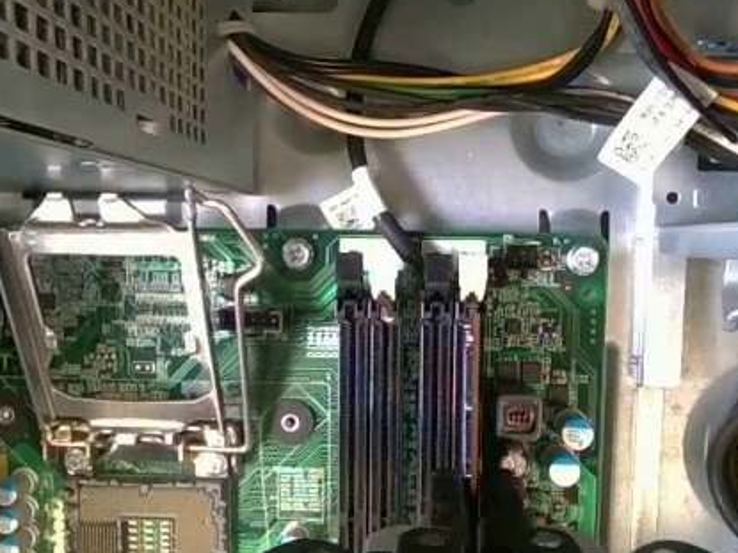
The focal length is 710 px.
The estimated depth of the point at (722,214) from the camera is 17.4cm.
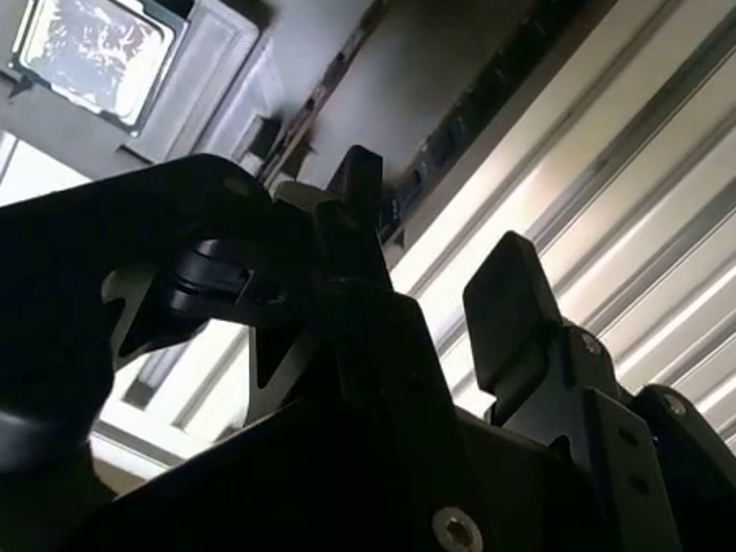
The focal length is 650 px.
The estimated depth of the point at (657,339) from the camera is 23.0cm.
